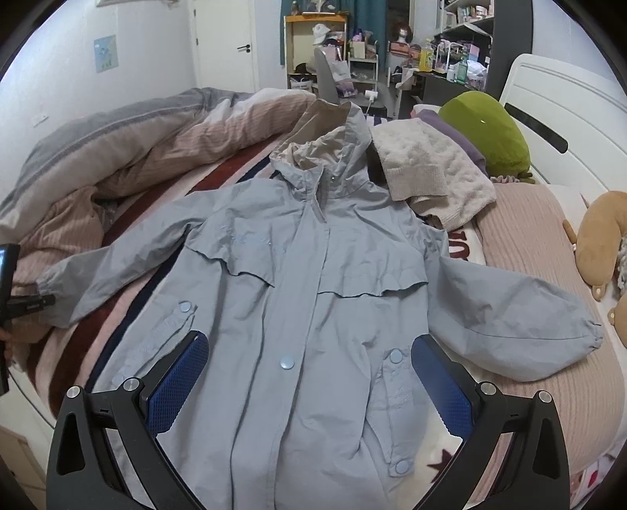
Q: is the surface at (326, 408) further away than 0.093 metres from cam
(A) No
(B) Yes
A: B
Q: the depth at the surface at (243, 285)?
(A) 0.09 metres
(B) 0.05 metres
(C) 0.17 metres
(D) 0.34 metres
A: D
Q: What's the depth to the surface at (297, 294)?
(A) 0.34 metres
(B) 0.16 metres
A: A
